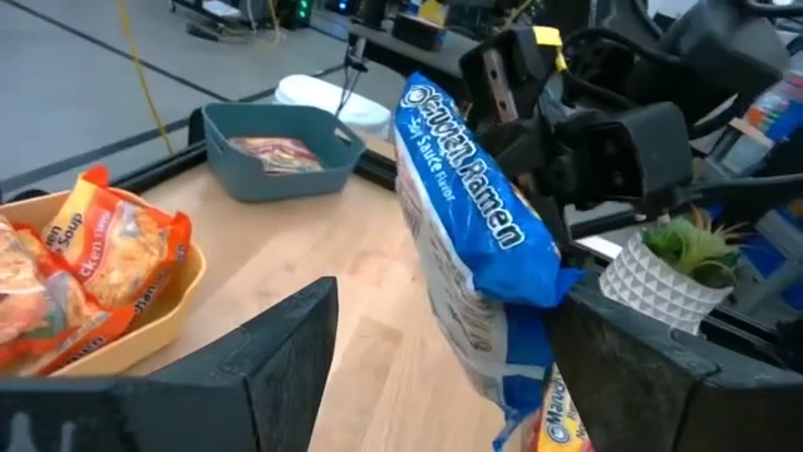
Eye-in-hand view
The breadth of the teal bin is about 21 cm.
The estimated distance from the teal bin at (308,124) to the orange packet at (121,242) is 39 cm.
